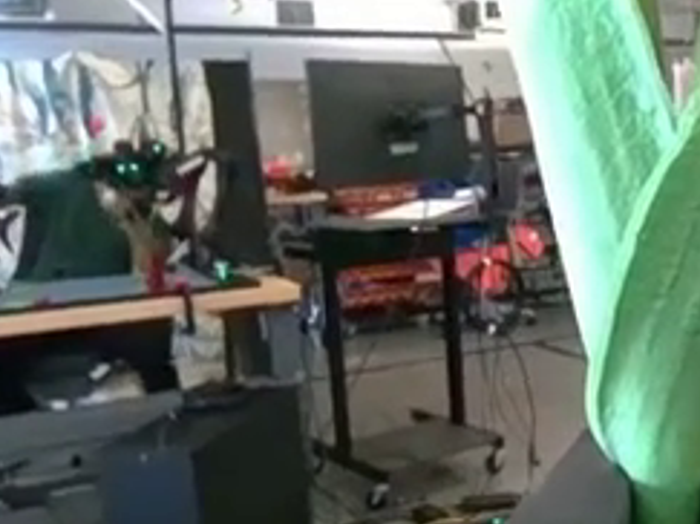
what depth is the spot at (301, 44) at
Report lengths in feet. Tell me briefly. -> 17.0 feet from the camera.
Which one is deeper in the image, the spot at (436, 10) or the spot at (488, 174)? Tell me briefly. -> Looks like the spot at (436, 10).
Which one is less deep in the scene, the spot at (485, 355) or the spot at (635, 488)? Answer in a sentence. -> The closer one is the spot at (635, 488).
